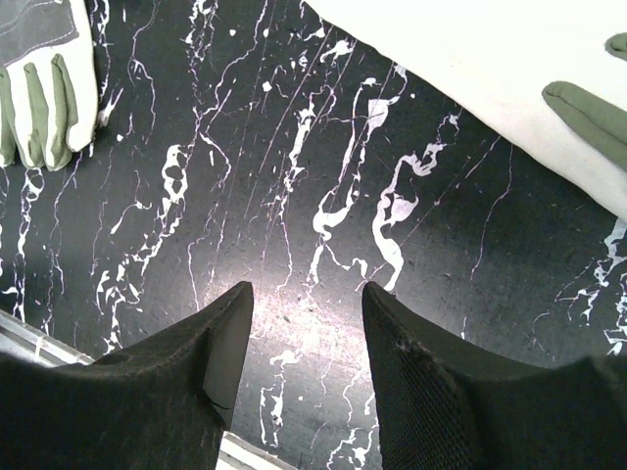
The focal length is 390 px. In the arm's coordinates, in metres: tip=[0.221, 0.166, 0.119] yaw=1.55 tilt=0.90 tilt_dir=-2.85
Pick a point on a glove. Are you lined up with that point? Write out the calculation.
Glove: pixel (46, 49)
Where the gripper would land if it went straight down: (369, 265)
Offset right in the image ≈ -0.270 m
Offset up in the image ≈ 0.172 m
Image right, in the arm's axes = (cos(yaw), sin(yaw)) = (cos(1.55), sin(1.55)) = (0.021, 1.000)
Image up, in the arm's axes = (-sin(yaw), cos(yaw)) = (-1.000, 0.021)
Move = offset right * image right + offset up * image up = -0.270 * (0.021, 1.000) + 0.172 * (-1.000, 0.021) = (-0.178, -0.266) m
Goal = tip + move = (0.221, 0.166) + (-0.178, -0.266) = (0.043, -0.100) m
Distance to move = sqrt((-0.178)^2 + (-0.266)^2) = 0.320 m
Lined up (within 0.02 m)? 0.320 >= 0.02, so no
